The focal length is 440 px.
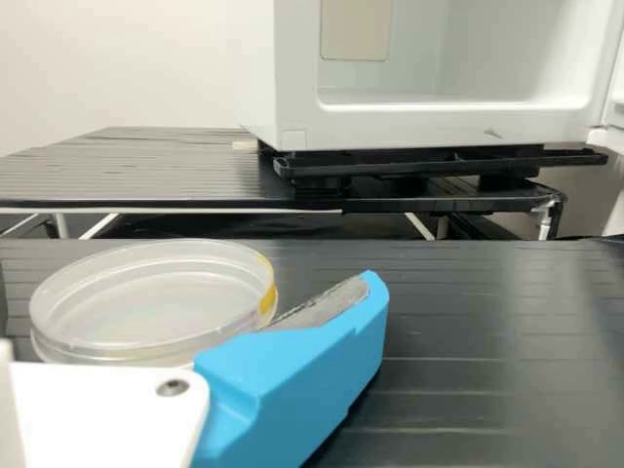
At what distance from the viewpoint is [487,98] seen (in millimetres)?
568

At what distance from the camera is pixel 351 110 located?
36.5cm

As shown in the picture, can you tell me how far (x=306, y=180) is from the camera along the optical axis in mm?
388

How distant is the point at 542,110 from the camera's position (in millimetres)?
400

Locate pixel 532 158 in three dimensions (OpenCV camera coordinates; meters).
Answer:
(0.207, -0.070, 0.414)

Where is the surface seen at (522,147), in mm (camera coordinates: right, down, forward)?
(196, -80, 411)

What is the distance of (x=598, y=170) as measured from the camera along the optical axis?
0.426 meters

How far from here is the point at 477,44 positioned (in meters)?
0.583

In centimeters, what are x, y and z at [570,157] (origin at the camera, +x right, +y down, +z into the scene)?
(24.5, -7.2, 41.8)

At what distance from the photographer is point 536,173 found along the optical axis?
0.419m

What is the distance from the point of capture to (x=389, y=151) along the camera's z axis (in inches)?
15.43

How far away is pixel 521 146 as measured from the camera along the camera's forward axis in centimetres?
41.1
